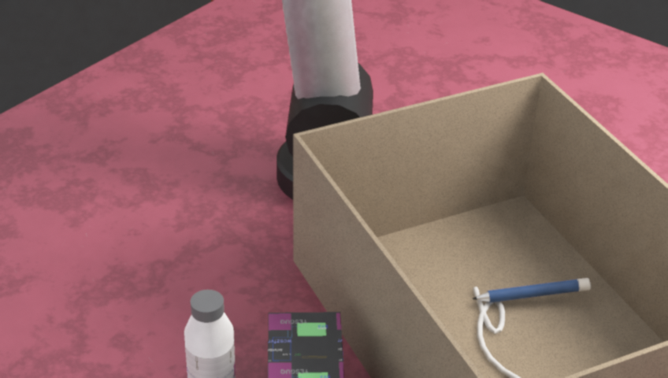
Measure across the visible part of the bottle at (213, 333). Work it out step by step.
Actual size: about 4.4 cm
Edges: (184, 335), (232, 333)
Size in the image = sqrt((232 - 184)^2 + (335 - 333)^2) = 48 px
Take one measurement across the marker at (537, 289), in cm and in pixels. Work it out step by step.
Actual size: about 12.4 cm
Edges: (473, 298), (590, 283)
Size in the image = sqrt((590 - 473)^2 + (298 - 283)^2) = 118 px
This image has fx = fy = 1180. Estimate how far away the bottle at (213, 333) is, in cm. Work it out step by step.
Distance from the camera = focal length * actual size / size in the image = 1180 * 4.4 / 48 = 108.2 cm
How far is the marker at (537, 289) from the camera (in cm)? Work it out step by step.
Distance from the camera = focal length * actual size / size in the image = 1180 * 12.4 / 118 = 124.0 cm
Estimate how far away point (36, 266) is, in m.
1.289
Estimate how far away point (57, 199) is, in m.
1.383
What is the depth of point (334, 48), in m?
1.278
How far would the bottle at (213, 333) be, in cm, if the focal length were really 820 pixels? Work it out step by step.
Distance from the camera = focal length * actual size / size in the image = 820 * 4.4 / 48 = 75.2 cm
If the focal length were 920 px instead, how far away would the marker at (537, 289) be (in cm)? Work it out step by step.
Distance from the camera = focal length * actual size / size in the image = 920 * 12.4 / 118 = 96.7 cm
